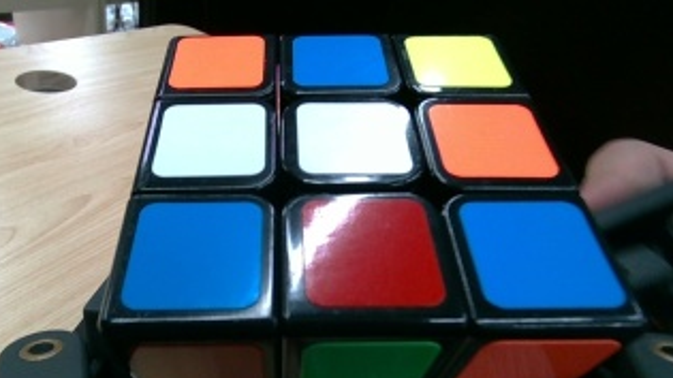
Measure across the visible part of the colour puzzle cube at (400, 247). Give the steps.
Real span: about 6.7 cm
Opposite edges: (118, 247), (603, 247)
Span in pixels = 603 - 118 = 485 px
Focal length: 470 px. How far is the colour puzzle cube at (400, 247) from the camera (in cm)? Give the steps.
Depth = focal length * real span / span in pixels = 470 * 6.7 / 485 = 6.5 cm
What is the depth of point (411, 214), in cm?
6.7
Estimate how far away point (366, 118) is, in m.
0.08
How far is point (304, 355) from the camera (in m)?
0.06
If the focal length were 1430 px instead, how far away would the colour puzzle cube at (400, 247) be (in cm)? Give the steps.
Depth = focal length * real span / span in pixels = 1430 * 6.7 / 485 = 19.8 cm
